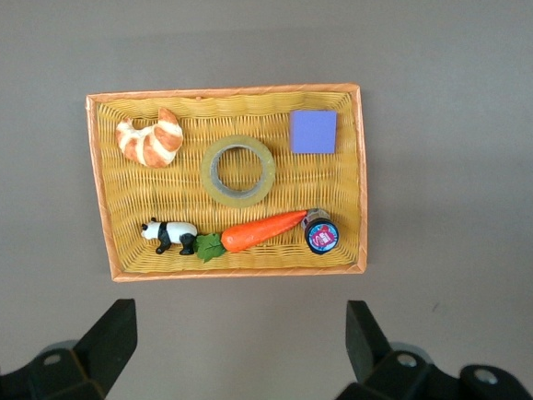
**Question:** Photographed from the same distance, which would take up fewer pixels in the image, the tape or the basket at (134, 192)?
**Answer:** the tape

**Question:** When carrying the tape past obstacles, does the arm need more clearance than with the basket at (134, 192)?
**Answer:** no

